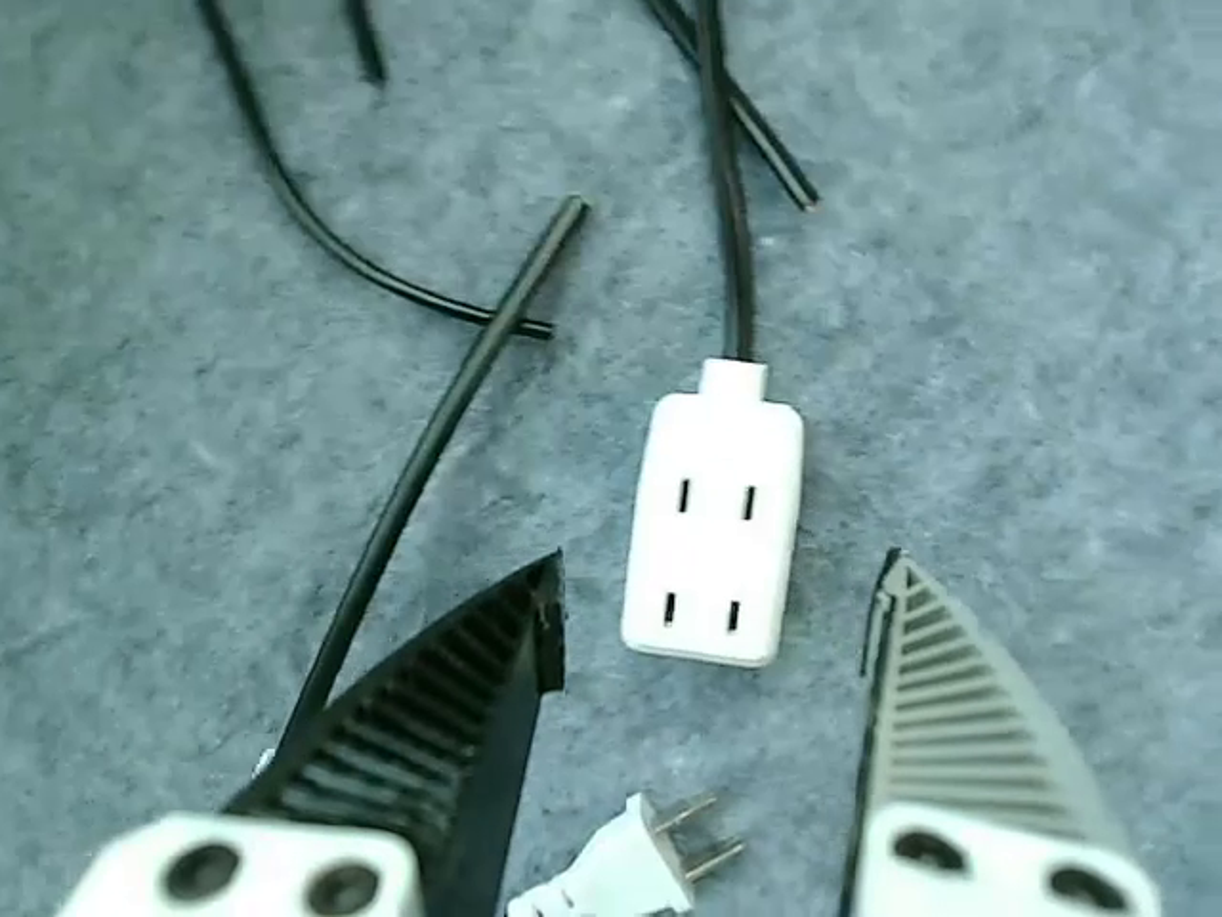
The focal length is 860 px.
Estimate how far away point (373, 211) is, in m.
0.176
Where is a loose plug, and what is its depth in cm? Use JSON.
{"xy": [638, 854], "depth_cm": 18.0}
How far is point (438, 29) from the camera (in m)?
0.171
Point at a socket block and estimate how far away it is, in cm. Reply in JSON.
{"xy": [709, 528], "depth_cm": 16.0}
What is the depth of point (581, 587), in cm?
18.4
